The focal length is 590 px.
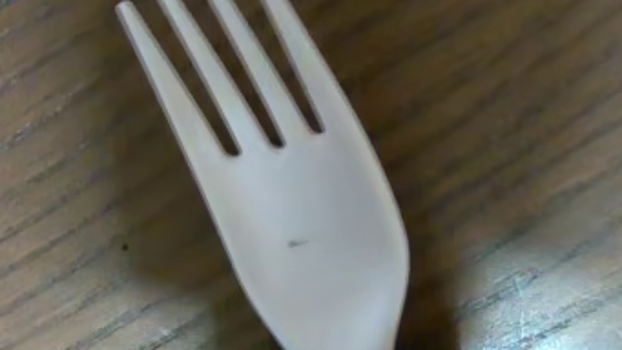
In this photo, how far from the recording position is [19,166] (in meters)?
0.089

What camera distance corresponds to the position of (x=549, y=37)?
76mm

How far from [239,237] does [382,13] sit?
1.48 inches

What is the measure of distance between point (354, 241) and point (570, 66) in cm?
3.8

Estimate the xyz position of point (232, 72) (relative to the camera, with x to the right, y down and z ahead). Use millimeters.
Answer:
(-10, -14, 81)

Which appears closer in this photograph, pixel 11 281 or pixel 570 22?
pixel 570 22

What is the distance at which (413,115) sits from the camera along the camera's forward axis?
0.265 feet

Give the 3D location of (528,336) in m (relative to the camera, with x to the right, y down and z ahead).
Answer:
(0.034, 0.025, 0.089)

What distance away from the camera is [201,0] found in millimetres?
79

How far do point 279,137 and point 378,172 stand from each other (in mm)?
15

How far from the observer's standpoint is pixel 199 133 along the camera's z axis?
0.277 ft

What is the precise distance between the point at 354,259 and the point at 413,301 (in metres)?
0.012

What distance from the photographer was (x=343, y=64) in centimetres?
8.0

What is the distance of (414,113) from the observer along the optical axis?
0.265ft

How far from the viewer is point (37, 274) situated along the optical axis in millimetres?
95

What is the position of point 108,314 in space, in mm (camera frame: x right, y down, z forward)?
(-32, 22, 96)

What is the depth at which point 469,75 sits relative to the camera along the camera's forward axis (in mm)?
78

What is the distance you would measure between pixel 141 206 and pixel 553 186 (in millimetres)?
60

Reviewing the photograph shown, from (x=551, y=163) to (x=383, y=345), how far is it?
0.037 meters
